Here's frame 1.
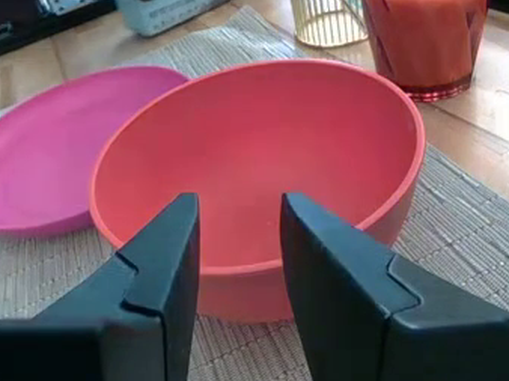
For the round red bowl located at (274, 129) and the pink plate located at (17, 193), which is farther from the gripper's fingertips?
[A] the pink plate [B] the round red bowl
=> [A]
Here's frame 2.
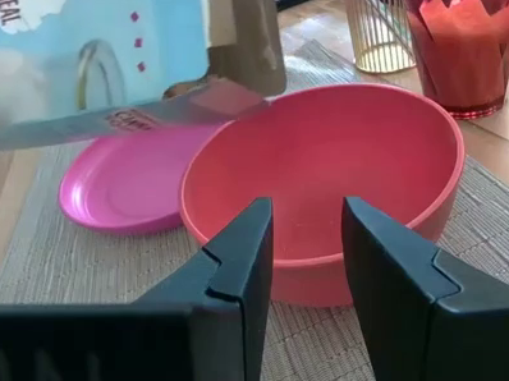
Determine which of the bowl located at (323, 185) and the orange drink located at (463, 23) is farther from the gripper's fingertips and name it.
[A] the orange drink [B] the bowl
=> [A]
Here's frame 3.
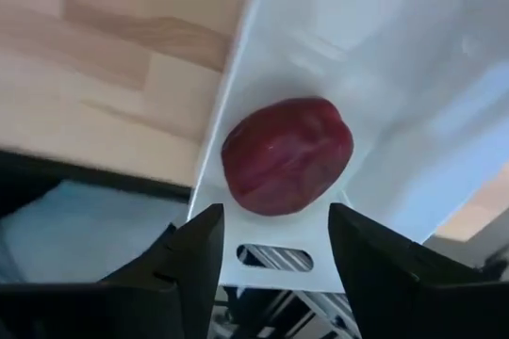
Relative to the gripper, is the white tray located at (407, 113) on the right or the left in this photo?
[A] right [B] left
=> [A]
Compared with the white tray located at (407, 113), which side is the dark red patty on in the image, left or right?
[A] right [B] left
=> [B]
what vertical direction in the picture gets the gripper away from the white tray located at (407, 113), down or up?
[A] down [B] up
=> [A]
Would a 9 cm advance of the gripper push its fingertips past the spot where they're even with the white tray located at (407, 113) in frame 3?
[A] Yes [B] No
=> [B]
